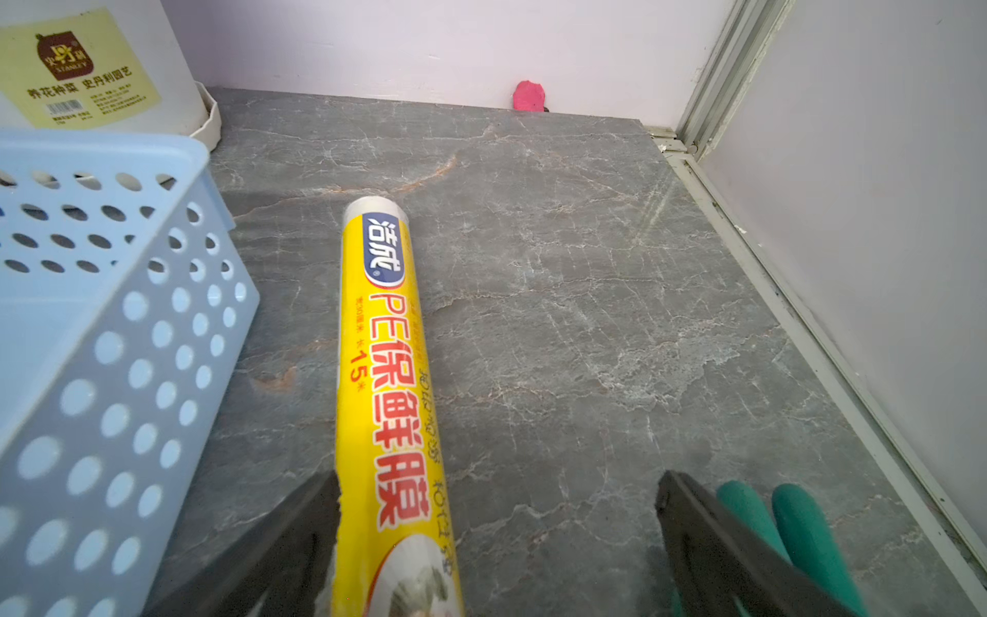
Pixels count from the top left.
Prompt: Quick check: is the yellow plastic wrap roll seen at (396, 577) within 5 cm of the fingertips on the gripper, as the crow flies? Reply YES or NO.
Response: YES

Prompt: If the gripper stays put, does the light blue perforated plastic basket seen at (128, 292) need to shift left to align with it? Reply YES or NO.
Response: NO

Prompt: what vertical direction in the picture gets the gripper away from the light blue perforated plastic basket seen at (128, 292), down or up?
Response: down

